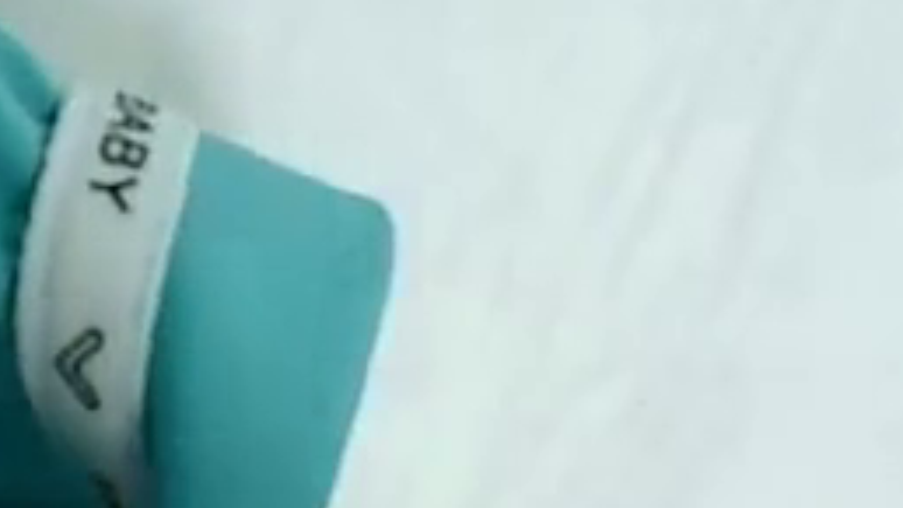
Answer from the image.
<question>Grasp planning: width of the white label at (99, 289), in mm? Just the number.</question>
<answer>11</answer>
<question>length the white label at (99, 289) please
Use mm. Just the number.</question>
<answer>29</answer>
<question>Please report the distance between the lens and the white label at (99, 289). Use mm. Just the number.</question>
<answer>124</answer>
